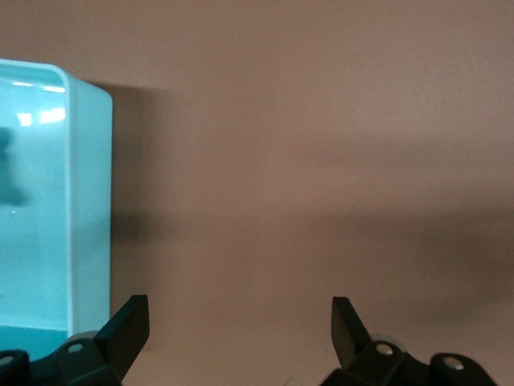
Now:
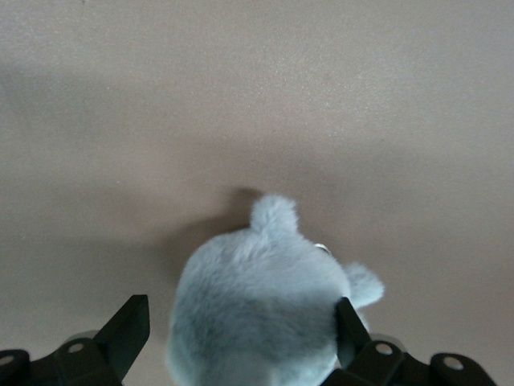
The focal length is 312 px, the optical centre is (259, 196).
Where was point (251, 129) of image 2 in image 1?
[417, 208]
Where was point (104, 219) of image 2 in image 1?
[361, 252]
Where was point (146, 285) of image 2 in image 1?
[377, 278]
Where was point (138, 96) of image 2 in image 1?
[373, 204]
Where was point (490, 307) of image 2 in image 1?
out of view
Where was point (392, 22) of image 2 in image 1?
[473, 154]
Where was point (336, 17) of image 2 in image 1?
[448, 158]
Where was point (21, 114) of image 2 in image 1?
[334, 218]
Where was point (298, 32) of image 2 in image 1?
[433, 168]
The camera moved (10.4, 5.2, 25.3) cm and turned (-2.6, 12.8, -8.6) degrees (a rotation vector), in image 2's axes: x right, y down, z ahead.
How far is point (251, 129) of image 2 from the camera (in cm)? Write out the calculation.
Match in image 1: (417, 208)
Lens distortion: small
With the camera's turn undone = (417, 208) rotated by (2.6, -12.8, 8.6) degrees = (335, 210)
Shift in x = 335 - 251 = 84 px
Pixels from centre = 335 - 259 = 76 px
Depth = (focal length * move right - pixels from centre * move ahead) / shift = (312 * 10.4 - 76 * 25.3) / 84 = (3244.8 - 1922.8) / 84 = 1322 / 84 = 15.7 cm
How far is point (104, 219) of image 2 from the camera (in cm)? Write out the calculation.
Match in image 1: (361, 252)
Lens distortion: small
With the camera's turn undone = (361, 252) rotated by (2.6, -12.8, 8.6) degrees = (280, 244)
Shift in x = 280 - 104 = 176 px
Pixels from centre = 280 - 259 = 21 px
Depth = (focal length * move right - pixels from centre * move ahead) / shift = (312 * 10.4 - 21 * 25.3) / 176 = (3244.8 - 531.3) / 176 = 2713.5 / 176 = 15.4 cm
